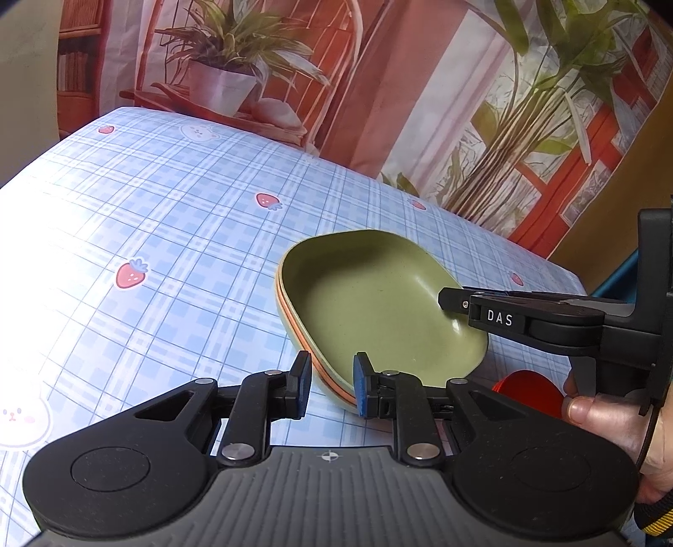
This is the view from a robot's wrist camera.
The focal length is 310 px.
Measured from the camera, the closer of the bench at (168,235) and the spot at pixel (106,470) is the spot at pixel (106,470).
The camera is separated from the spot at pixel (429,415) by 7.4 cm.
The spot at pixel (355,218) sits 35.9 cm from the camera.
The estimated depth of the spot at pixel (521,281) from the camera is 41.4 cm.
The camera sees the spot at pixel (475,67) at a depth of 37.1 cm.
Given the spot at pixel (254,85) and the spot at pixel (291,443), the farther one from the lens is the spot at pixel (254,85).
